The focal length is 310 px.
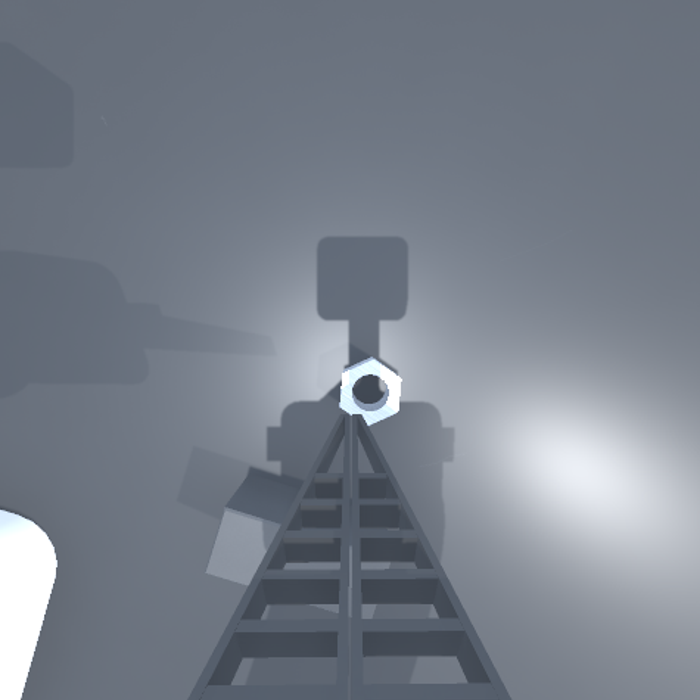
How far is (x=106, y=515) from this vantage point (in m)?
0.15

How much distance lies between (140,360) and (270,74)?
0.14 m

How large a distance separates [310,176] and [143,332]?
0.352 ft

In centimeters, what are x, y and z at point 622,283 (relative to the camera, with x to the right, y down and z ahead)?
(12.9, -3.1, 14.3)

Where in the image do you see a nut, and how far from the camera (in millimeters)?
(370, 408), 139 millimeters

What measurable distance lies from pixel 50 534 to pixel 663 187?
33.7 cm

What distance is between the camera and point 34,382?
15.0cm

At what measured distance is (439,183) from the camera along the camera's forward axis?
0.466ft

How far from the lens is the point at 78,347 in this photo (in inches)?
5.87

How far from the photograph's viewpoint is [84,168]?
14.4 cm

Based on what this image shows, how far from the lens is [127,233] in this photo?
0.14 m

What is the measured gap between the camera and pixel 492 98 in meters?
0.14

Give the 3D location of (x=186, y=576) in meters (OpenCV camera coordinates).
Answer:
(-0.081, 0.112, 0.155)

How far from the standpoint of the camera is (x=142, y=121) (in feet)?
0.47

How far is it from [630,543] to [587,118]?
0.20 meters
